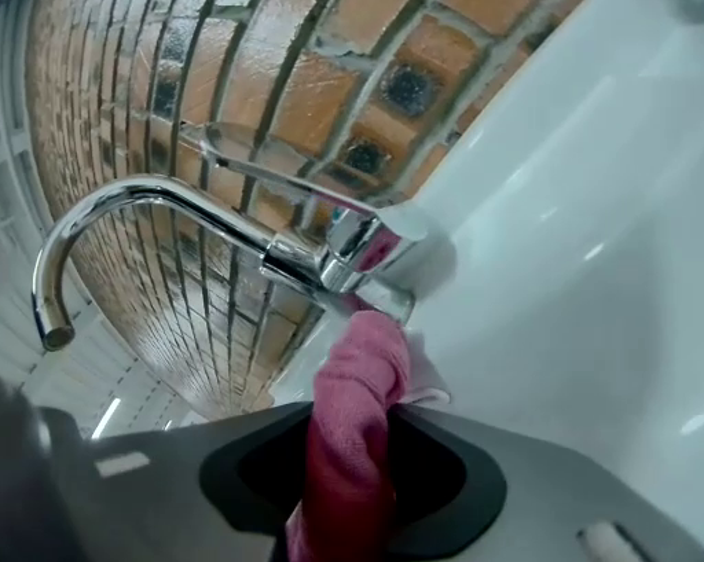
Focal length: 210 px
Tell me the distance between the camera and the spot at pixel x=450, y=401. Give it in inches.
Answer: 3.2 inches
Tell me the distance between the camera and the cloth near x=349, y=469. Give it in inches.
Answer: 2.4 inches
Tell me the distance between the camera and the spot at pixel x=421, y=308. Give it in inches.
Answer: 5.3 inches
Tell me the distance between the camera and the faucet near x=349, y=254. Give it in inches.
Answer: 4.1 inches
Tell me the distance between the camera and the spot at pixel x=193, y=331. Give it in inches.
Answer: 19.0 inches
